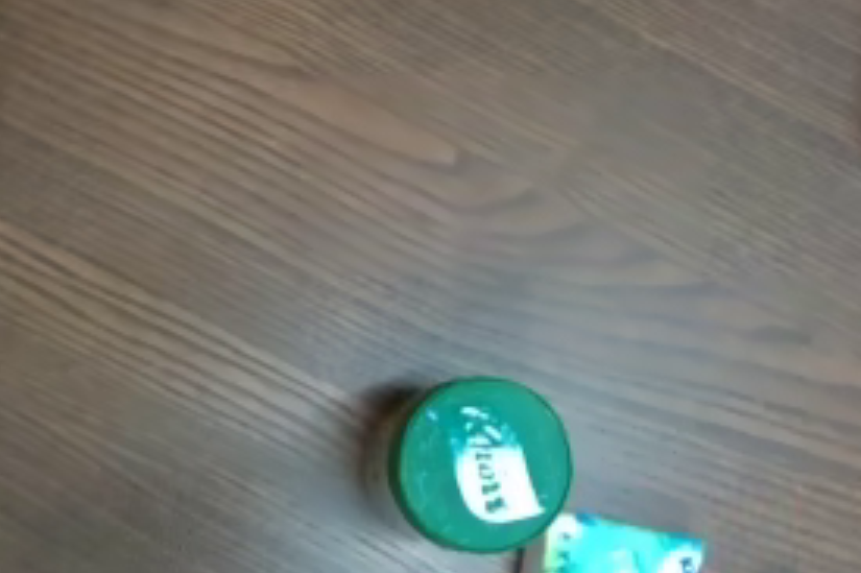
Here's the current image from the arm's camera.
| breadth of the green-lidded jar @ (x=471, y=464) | 68 mm. |
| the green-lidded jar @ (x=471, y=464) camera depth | 369 mm. |
